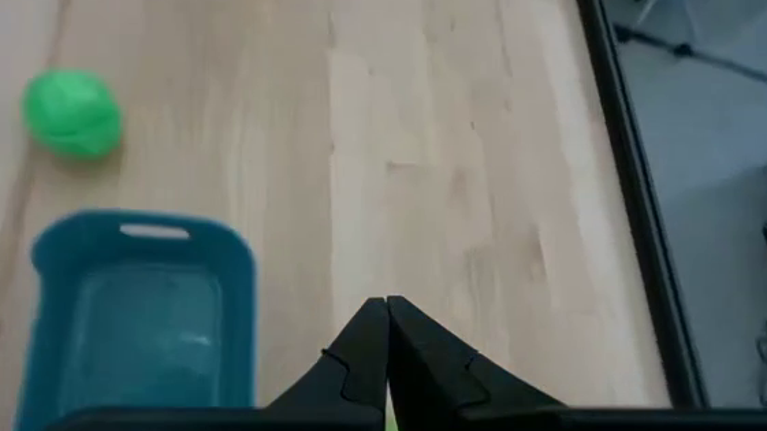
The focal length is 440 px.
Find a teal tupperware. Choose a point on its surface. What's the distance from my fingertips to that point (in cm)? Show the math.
Where the fingertips would meet: at (384, 314), depth ≈ 10.9 cm
Teal tupperware: at (142, 341), depth ≈ 24.9 cm
Ahead = object depth - fingertip depth = 24.9 - 10.9 = 14.0 cm
Right of the fingertips ≈ -12.3 cm
Down from the fingertips ≈ 3.9 cm
Distance = √(ahead² + right² + down²) = √(14.0² + (-12.3)² + 3.9²) = 19.0 cm
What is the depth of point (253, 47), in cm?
33.6
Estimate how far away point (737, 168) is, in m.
2.04
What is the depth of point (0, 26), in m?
0.28
